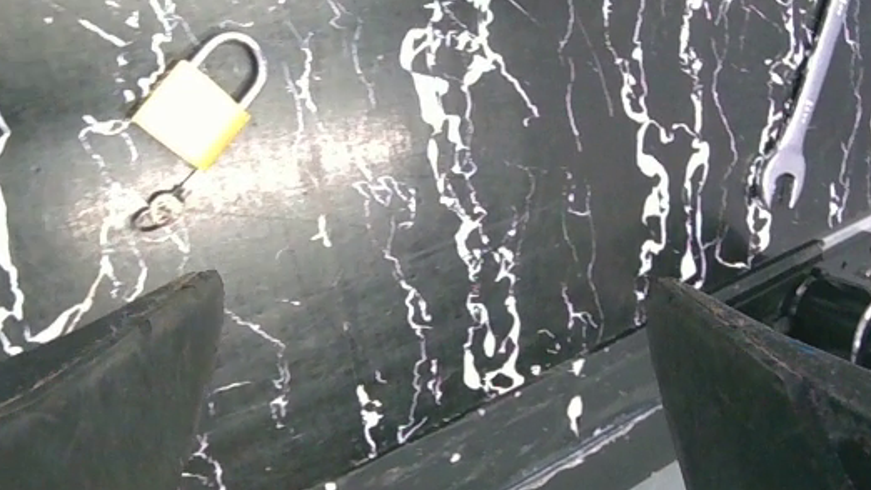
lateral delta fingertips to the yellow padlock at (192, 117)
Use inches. left: 3.8 in
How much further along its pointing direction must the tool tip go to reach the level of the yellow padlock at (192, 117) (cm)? about 12.8 cm
